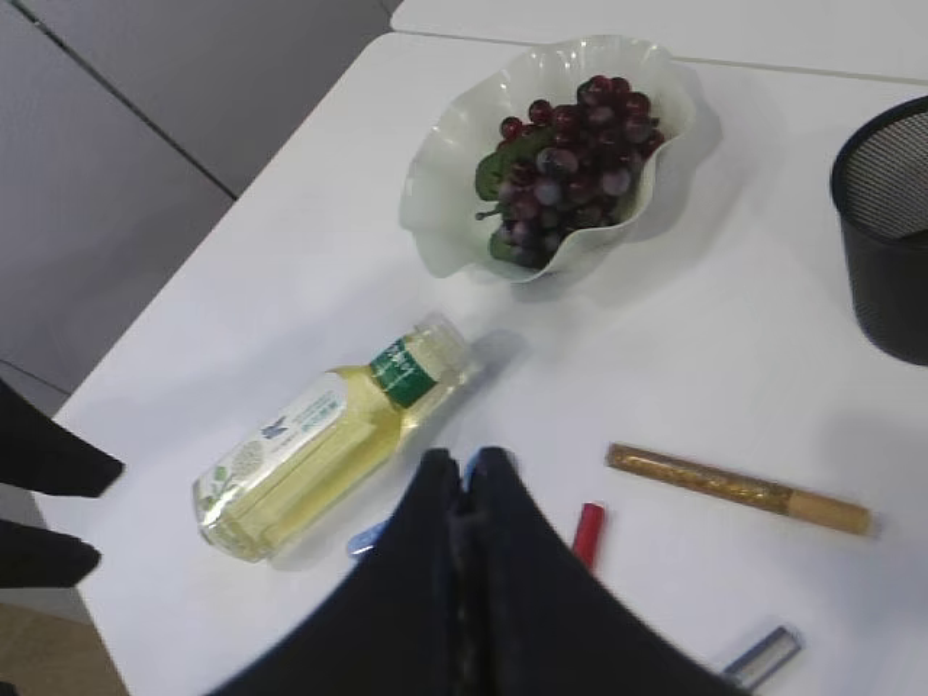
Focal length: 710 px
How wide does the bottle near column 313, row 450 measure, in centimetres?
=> 7.2 cm
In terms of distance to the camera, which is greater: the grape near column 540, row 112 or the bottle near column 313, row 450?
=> the grape
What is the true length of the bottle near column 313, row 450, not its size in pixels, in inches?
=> 8.5 in
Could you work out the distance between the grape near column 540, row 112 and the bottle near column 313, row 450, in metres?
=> 0.305 m
